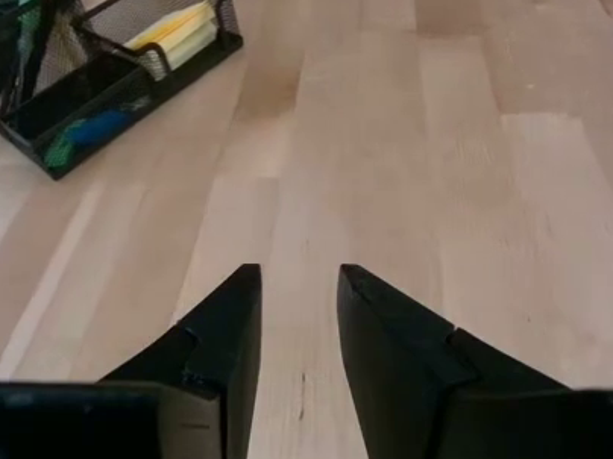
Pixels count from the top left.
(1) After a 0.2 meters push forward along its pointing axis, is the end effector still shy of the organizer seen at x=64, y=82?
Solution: yes
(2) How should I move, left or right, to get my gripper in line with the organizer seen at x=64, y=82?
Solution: left
